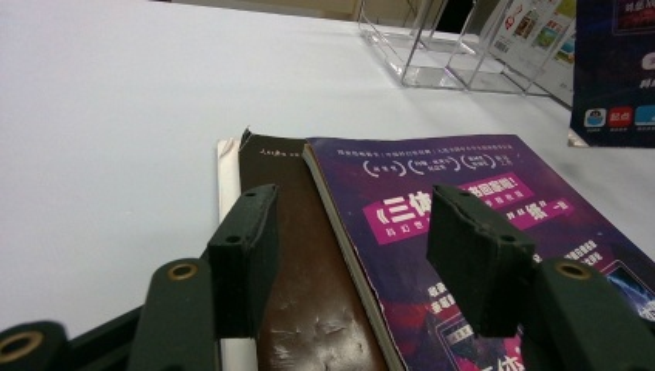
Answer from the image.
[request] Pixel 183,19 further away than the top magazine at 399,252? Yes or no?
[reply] yes
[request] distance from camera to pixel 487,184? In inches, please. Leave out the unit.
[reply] 9
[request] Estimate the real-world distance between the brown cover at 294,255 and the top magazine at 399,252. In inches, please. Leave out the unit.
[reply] 2
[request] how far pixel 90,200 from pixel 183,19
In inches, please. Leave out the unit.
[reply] 10
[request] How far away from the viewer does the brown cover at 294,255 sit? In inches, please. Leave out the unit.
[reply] 7
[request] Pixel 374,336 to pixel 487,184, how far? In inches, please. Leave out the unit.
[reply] 5
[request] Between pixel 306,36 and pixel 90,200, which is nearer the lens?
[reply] pixel 90,200
